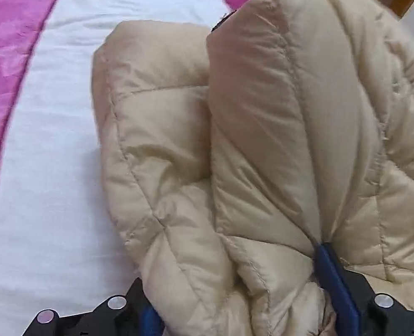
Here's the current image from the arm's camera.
Query: Looking at this photo, would you say the puffer jacket located at (334, 132) is nearer to the camera than the point at (342, 326)? (yes/no)
Result: No
Query: Depth to the point at (277, 158), please.
Result: 87 millimetres
Query: State how much farther from the camera the point at (153, 93) is than the point at (207, 328).
Result: 36 millimetres
Query: Please give distance of the point at (279, 111) from the puffer jacket located at (334, 132).
Result: 23 millimetres
Query: What is the direct line distance between the point at (342, 326) and the point at (153, 93)?
Result: 113 millimetres
